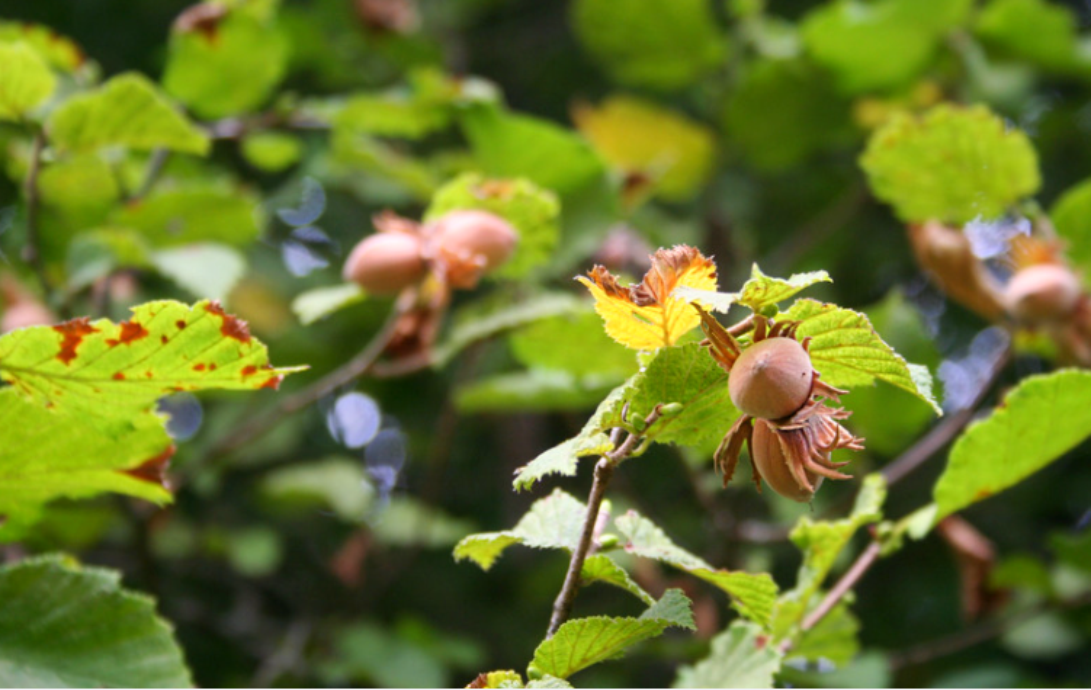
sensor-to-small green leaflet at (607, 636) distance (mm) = 273
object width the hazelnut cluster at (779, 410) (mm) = 27
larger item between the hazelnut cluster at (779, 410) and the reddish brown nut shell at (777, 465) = hazelnut cluster
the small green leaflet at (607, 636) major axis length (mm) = 32
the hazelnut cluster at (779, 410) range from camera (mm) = 264
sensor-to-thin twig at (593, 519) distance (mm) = 273
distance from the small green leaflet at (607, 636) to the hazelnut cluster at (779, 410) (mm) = 53
